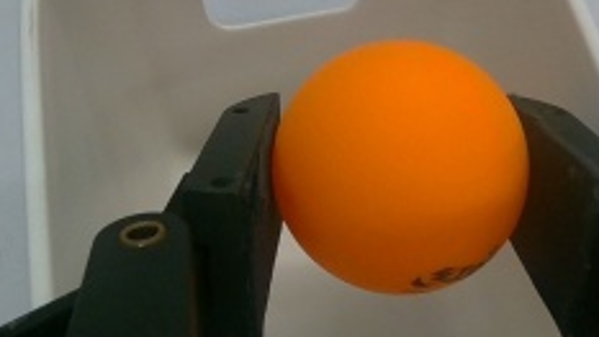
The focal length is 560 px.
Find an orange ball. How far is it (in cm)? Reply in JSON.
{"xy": [399, 145], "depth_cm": 8.1}
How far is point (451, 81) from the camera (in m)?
0.087
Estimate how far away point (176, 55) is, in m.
0.145
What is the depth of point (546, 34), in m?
0.111
